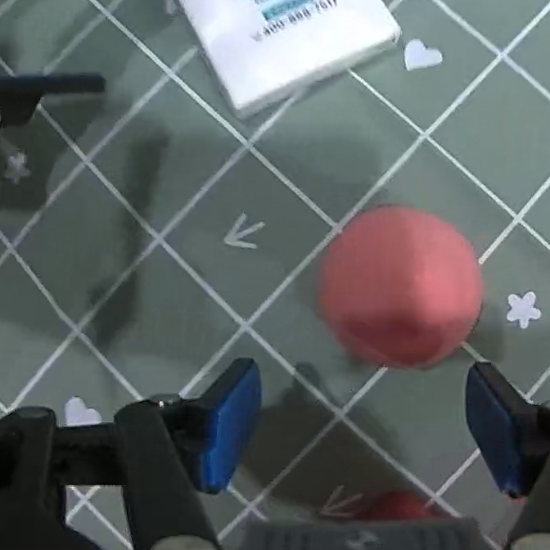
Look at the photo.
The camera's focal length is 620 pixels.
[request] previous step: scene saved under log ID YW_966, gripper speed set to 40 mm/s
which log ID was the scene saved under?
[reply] YW_966
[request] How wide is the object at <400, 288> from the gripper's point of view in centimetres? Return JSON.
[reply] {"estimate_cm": 5.1}
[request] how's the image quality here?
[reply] Slightly soft, dim, with visible shadows
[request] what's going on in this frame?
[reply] A gripper with blue-padded fingers is over a green-grey gridded cloth with a round pinkish-red object between and just ahead of the fingers, and a white box at the top.
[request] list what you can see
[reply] A round reddish object, part of another red item at the bottom edge, a white box with printing, a dark object at the left, blue-padded gripper fingers and a patterned grid cloth.
